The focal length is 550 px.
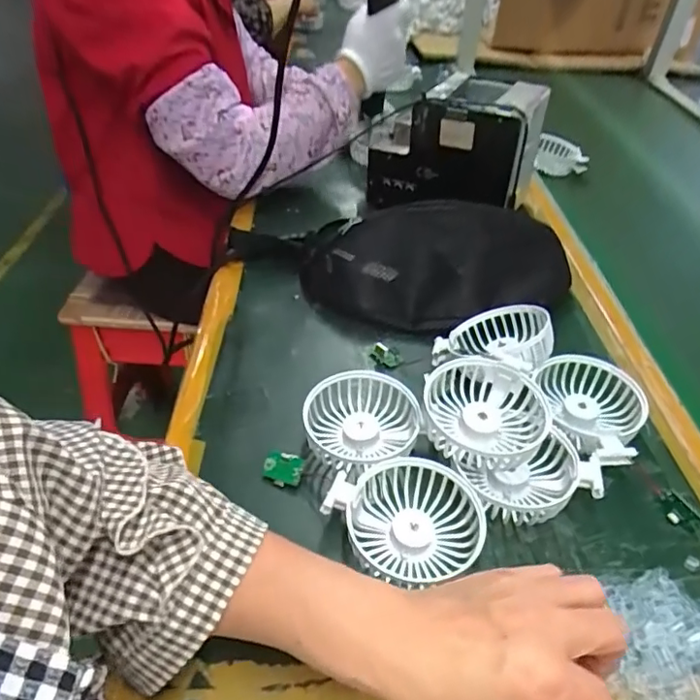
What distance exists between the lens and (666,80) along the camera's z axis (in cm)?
119.5

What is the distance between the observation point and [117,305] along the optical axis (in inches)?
37.42

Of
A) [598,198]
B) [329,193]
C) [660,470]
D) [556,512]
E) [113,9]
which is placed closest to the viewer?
[556,512]

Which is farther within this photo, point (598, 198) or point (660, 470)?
point (598, 198)

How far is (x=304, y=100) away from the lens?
0.751 meters

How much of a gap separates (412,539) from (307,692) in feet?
0.359

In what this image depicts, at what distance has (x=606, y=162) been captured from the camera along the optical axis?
1081 millimetres

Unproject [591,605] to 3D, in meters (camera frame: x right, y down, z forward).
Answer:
(0.124, 0.131, 0.280)

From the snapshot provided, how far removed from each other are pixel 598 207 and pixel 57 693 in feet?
3.889

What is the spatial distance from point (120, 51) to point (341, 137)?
0.983ft

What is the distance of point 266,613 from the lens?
0.923ft

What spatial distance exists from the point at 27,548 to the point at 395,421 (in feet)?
0.954

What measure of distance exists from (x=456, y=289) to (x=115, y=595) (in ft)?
1.281

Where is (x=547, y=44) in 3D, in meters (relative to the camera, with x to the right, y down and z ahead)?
(0.468, -0.725, 1.295)

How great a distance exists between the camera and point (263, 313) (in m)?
0.574

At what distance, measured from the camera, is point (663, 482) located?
1.373 ft

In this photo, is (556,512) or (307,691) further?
(556,512)

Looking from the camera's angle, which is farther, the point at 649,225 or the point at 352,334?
the point at 649,225

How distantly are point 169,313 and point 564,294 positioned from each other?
65.0 cm

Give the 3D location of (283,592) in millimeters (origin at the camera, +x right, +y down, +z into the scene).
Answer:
(-35, 127, 286)

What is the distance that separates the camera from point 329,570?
0.989 ft

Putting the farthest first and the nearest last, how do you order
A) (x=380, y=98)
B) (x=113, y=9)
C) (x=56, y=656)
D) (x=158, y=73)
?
1. (x=380, y=98)
2. (x=158, y=73)
3. (x=113, y=9)
4. (x=56, y=656)

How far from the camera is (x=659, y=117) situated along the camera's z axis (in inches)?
45.10
